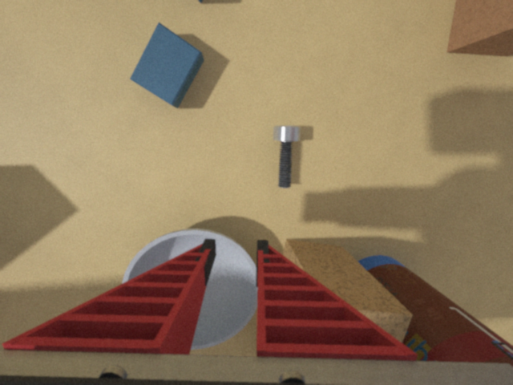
Q1. How far do the fingertips need to slide left or right to match up with the bolt? Use cm.
A1. Right: 2.9 centimetres

Q2. Move the end effector until it points at the bowl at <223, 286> — how far in each direction, sideways and vertical? Use cm.
A2. Left: 1.9 centimetres; down: 7.5 centimetres

Q3. Quick one: is the block at <167, 66> leftward of the tool tip? Reply YES or NO.
A3. YES

Q4. From the tips of the fingers, how far is it to the spot at pixel <183, 25>? Use cm.
A4. Approx. 14.4 centimetres

Q5. Please say whether the spot at pixel <69, 111> lies to the right of the robot's hand. Reply YES or NO.
A5. NO

Q6. From the hand camera, give the bolt's vertical offset from the gripper centerline. Use cm.
A6. Up: 3.0 centimetres

Q7. Straight-line distance, gripper fingertips to the spot at pixel <242, 192>? Use cm.
A7. Approx. 7.7 centimetres

